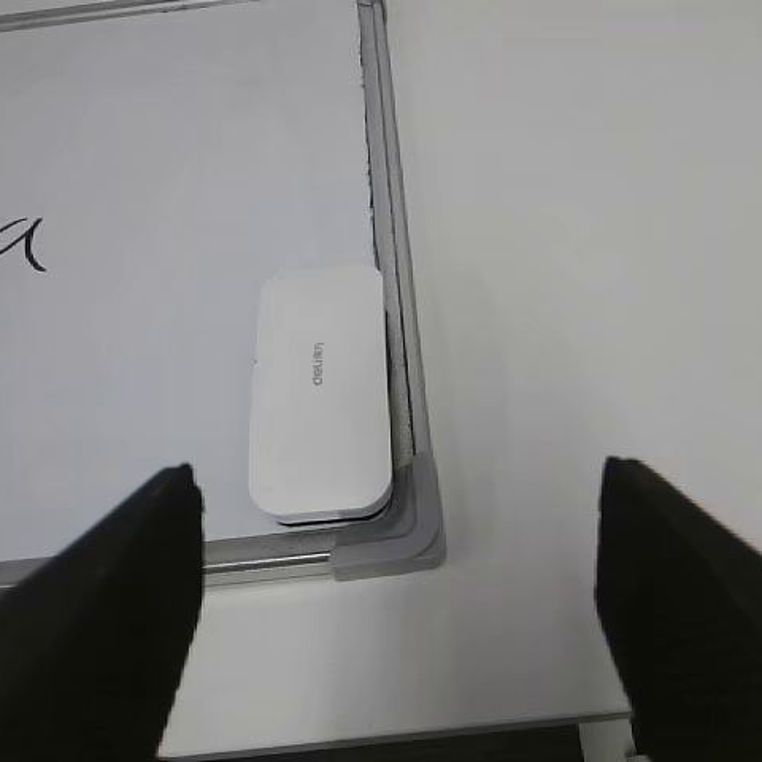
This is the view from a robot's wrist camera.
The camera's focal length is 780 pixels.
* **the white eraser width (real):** 6.0 cm
